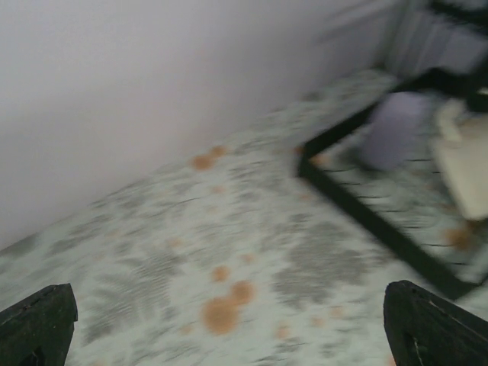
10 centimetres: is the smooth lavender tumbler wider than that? No
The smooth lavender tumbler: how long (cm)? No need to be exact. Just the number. 12
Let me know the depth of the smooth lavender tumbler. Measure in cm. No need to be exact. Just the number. 47
